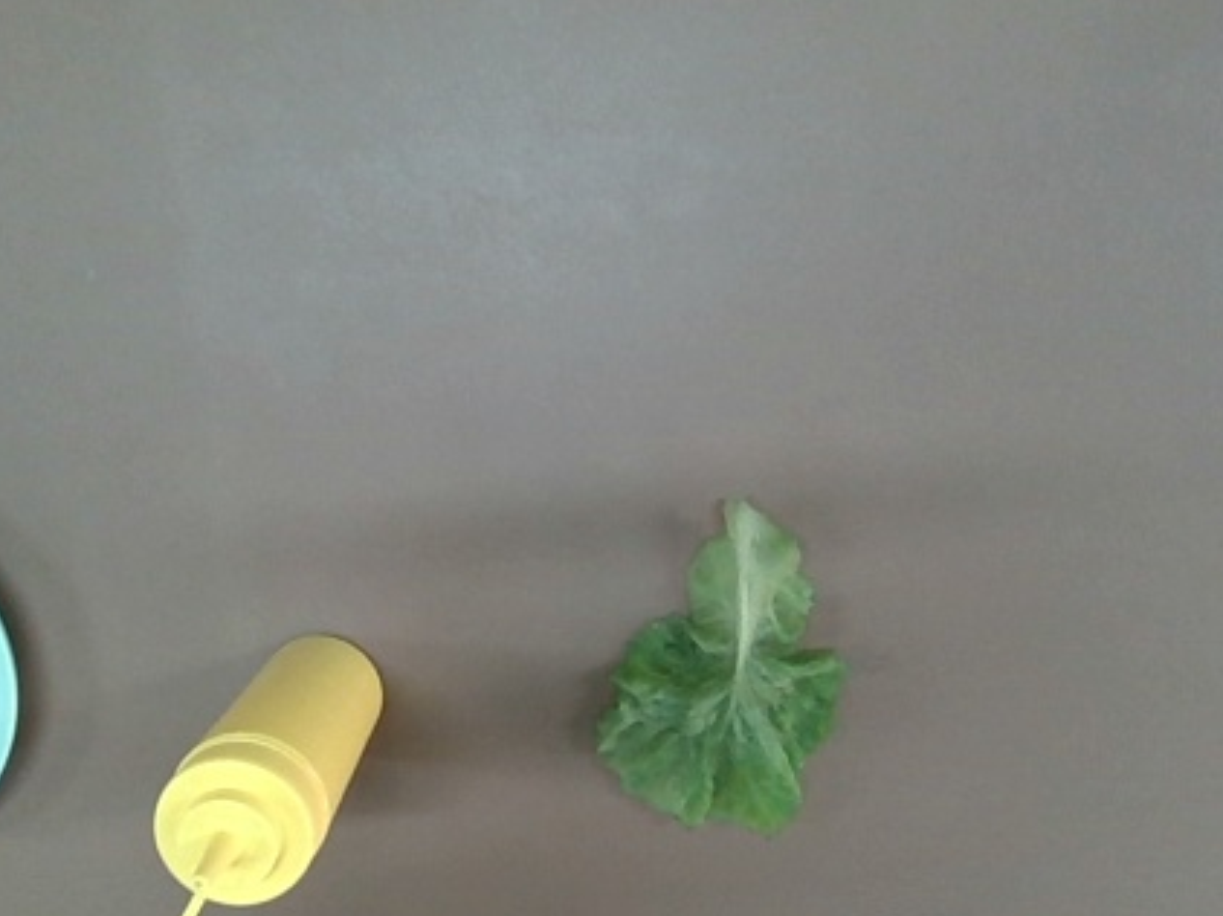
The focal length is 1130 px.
If a caption for this image read 'the leaf is on the left, the bottle at (276, 772) is on the right', would the caption contain an error?
a. yes
b. no
Answer: a. yes
If x runs from the photo's left edge rightward, is the bottle at (276, 772)'s x minus the leaf's x positive?
a. yes
b. no
Answer: b. no
